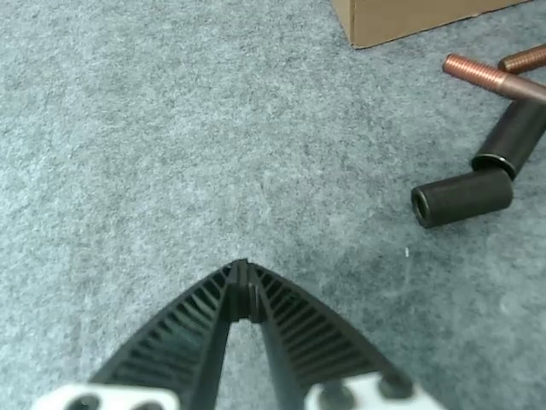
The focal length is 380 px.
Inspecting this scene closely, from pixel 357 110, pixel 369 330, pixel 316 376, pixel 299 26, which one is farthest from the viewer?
pixel 299 26

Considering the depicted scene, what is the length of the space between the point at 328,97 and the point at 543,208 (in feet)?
0.356

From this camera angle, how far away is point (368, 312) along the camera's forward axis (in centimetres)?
15.3

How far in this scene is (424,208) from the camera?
153mm

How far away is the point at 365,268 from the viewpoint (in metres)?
0.160

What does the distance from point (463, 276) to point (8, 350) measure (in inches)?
7.80

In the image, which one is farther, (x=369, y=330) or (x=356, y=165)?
(x=356, y=165)

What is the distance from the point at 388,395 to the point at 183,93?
190 millimetres

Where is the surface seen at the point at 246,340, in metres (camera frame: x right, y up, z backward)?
(-0.010, -0.055, -0.156)

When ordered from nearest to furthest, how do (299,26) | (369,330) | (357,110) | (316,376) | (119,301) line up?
(316,376), (369,330), (119,301), (357,110), (299,26)

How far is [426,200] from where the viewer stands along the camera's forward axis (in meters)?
0.151

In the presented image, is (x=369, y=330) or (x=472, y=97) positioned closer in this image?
(x=369, y=330)

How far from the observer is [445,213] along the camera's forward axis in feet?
0.494

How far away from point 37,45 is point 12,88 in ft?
0.119

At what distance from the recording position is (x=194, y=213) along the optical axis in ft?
0.604

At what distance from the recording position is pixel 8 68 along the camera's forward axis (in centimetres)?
25.4

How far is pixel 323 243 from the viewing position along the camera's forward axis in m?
0.168

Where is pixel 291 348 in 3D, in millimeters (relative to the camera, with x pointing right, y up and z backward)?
(5, -33, -89)

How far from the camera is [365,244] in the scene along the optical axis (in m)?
0.164

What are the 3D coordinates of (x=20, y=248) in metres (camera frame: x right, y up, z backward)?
(-0.126, -0.022, -0.193)

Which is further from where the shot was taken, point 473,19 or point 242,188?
point 473,19

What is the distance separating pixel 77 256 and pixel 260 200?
92 mm

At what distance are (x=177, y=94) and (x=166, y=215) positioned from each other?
75 mm
